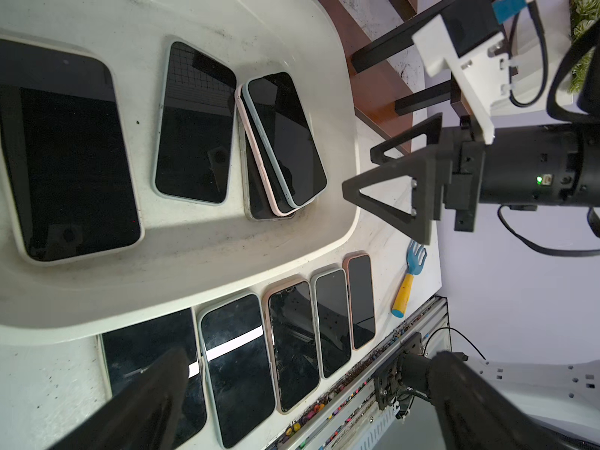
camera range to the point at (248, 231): 0.315 metres
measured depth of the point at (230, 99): 0.290 metres
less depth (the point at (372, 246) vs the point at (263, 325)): the point at (263, 325)
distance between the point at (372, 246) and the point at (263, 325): 0.273 metres
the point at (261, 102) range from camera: 0.290 metres
